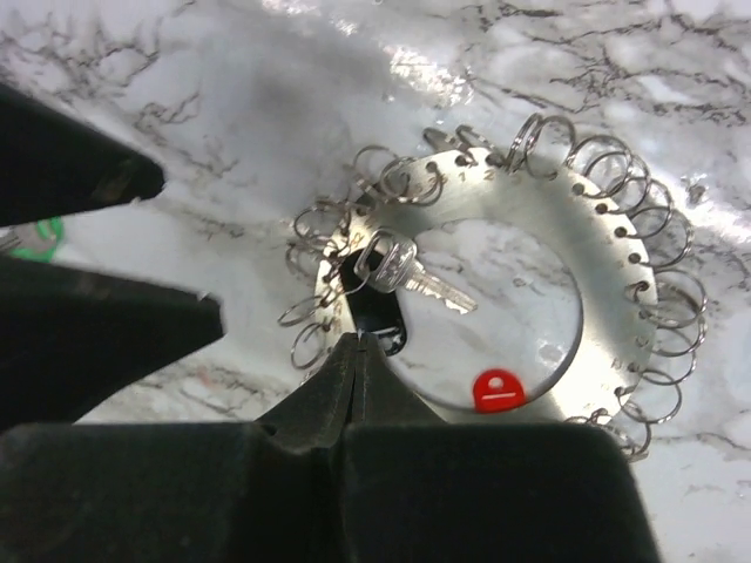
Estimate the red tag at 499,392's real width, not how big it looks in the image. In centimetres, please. Looks like 2.1 centimetres.
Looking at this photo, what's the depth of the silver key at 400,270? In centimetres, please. 19.7 centimetres or so.
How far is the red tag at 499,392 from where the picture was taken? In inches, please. 7.9 inches.
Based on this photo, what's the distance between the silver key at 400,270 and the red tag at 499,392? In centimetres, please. approx 6.9 centimetres
